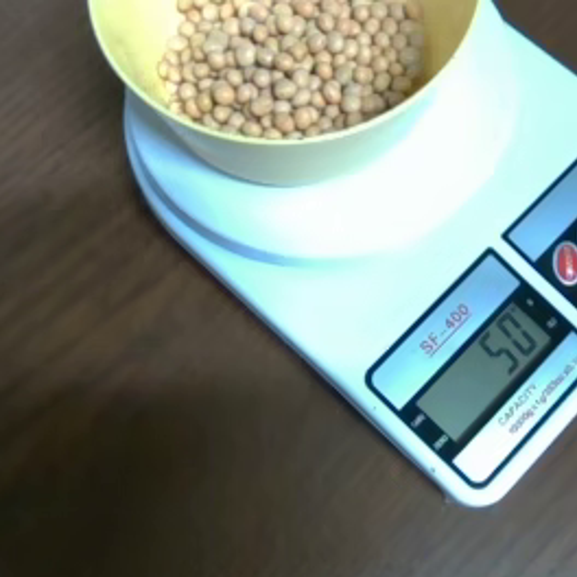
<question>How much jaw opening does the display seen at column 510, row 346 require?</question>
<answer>About 1.9 cm</answer>
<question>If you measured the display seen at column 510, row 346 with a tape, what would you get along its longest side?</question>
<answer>About 5.1 cm</answer>
